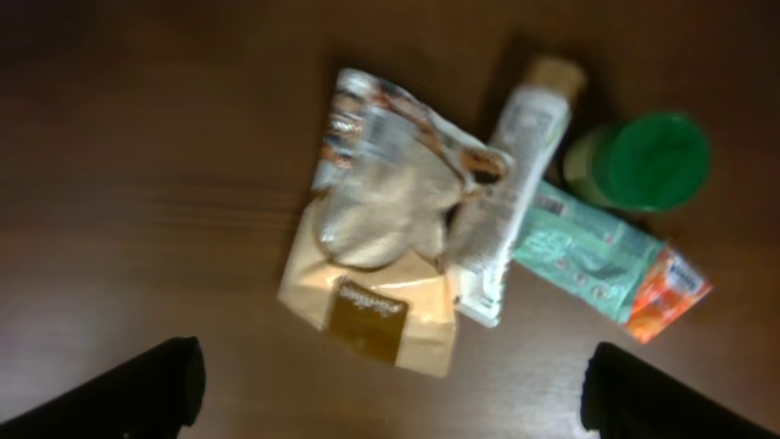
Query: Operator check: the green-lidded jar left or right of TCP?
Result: right
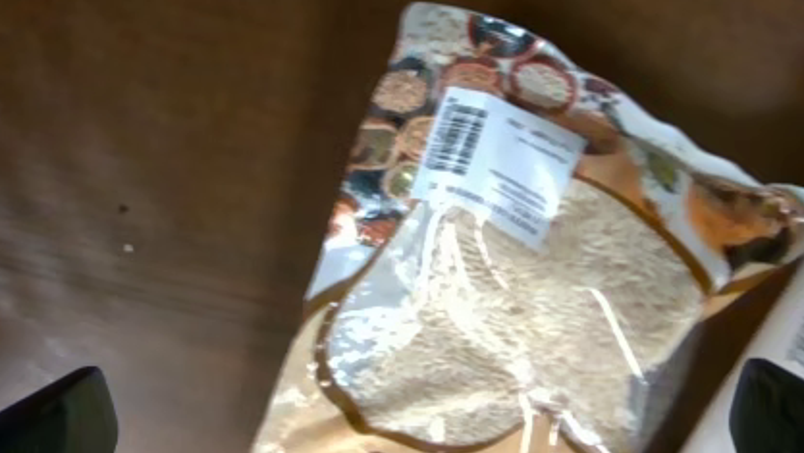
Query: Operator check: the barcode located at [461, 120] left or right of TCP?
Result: right
